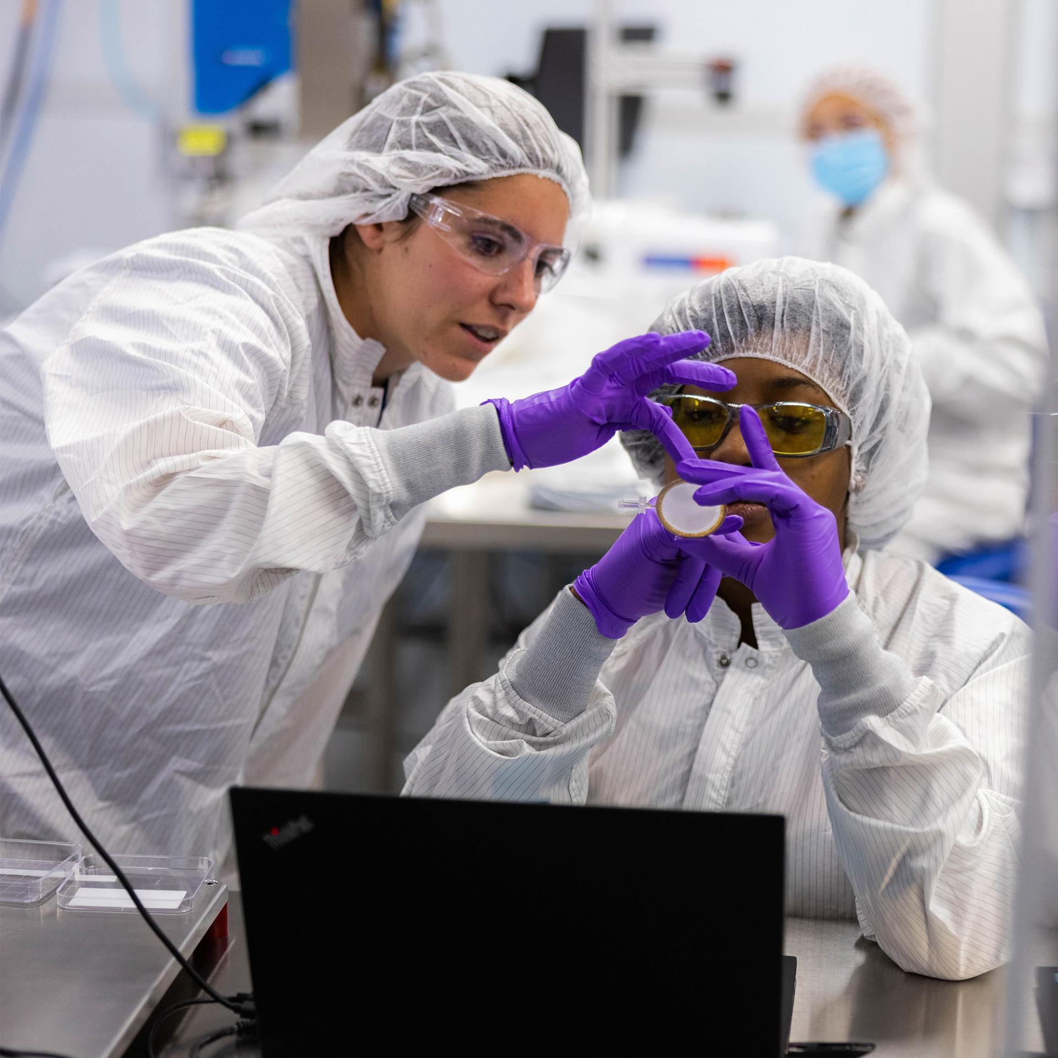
Comparing how far the gray knit cuff at <851, 668> and the spot at <737, 729> are from the camera, the nearer is the gray knit cuff at <851, 668>.
The camera is separated from the clear plastic container at <144, 878> by four feet.
The estimated depth of the white label card at <125, 899> from the camera is four feet.
In this image, the depth of the white hairnet cap at <423, 155> is roughly five feet.
The real-world distance between the white hairnet cap at <423, 155> and the gray knit cuff at <851, 668> is approximately two feet.
